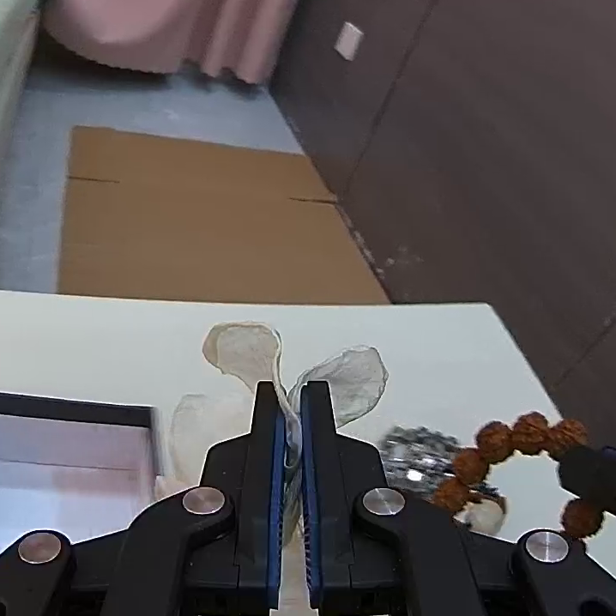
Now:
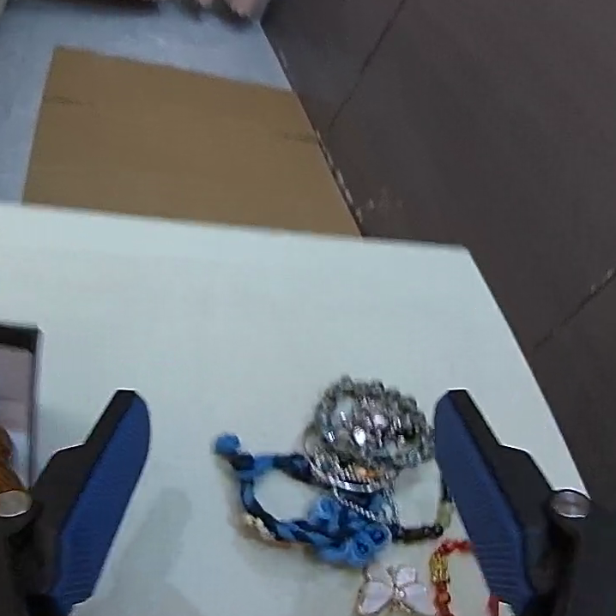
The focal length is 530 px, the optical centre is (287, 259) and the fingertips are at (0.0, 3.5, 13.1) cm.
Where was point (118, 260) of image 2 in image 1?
[194, 341]
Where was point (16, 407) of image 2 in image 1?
[137, 477]
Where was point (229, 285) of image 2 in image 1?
[290, 356]
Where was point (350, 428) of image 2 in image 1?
[405, 469]
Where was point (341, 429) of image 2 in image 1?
[398, 471]
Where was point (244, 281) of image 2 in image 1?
[302, 352]
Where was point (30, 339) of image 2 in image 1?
[145, 416]
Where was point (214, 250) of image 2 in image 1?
[274, 326]
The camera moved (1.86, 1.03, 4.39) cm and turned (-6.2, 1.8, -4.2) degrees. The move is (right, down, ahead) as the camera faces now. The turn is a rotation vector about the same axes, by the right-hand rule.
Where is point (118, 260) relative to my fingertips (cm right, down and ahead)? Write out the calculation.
Same point in image 1: (194, 341)
Lens distortion: small
With the camera's turn undone = (194, 341) rotated by (6.2, -1.8, 4.2) degrees = (174, 276)
Disparity in x = 174 − 118 = 56 px
Pixels from centre = 174 − 287 = -113 px
Depth = (focal length × move right − pixels from centre × move ahead) / disparity = (530 × 1.86 − (-113) × 4.39) / 56 = (985.8 − (-496.07)) / 56 = 1481.87 / 56 = 26.5 cm
Right of the camera ≈ -8.7 cm
Down from the camera ≈ 0.0 cm
From the fingertips = (right, down, depth) − fingertips = (-8.7, 0.0, 26.5) − (0.0, 3.5, 13.1) = (-8.7, -3.5, 13.4) cm
Between the fingers? no
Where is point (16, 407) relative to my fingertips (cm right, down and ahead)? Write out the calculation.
Same point in image 1: (137, 477)
Lens distortion: too large to triangulate
Depth by eye ≈ 18.8 cm
Right of the camera ≈ -10.9 cm
Down from the camera ≈ 5.9 cm
From the fingertips = (right, down, depth) − fingertips = (-10.9, 5.9, 18.8) − (0.0, 3.5, 13.1) = (-10.9, 2.4, 5.7) cm
Between the fingers? no
